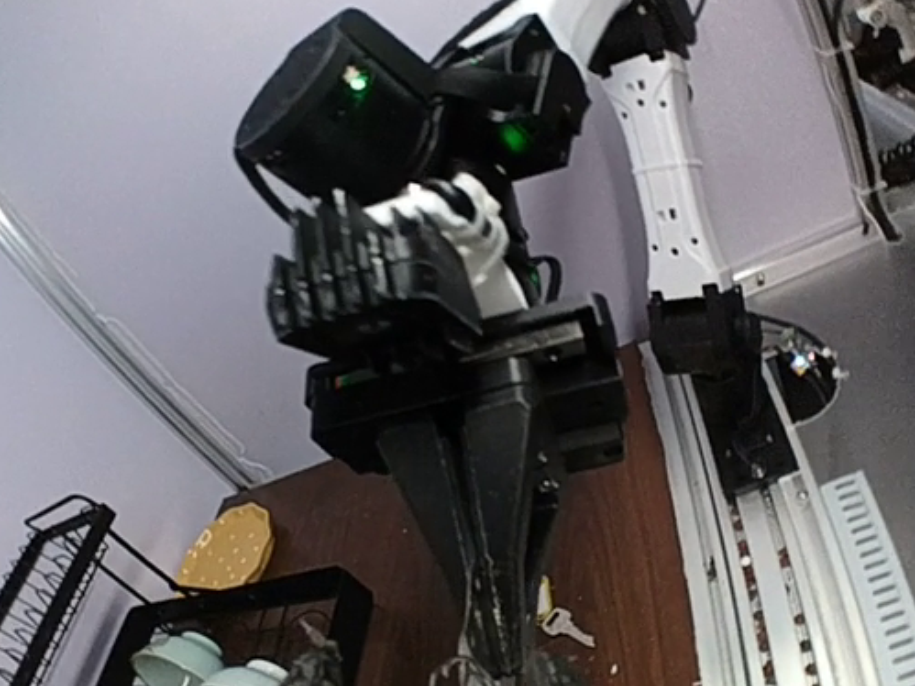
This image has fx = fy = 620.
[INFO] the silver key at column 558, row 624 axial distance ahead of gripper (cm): 28
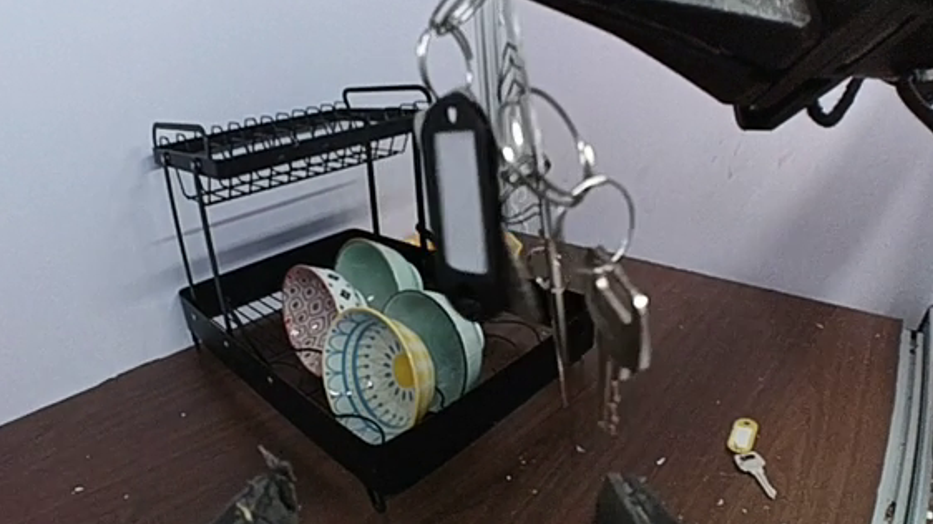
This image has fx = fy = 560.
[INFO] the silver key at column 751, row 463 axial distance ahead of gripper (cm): 20
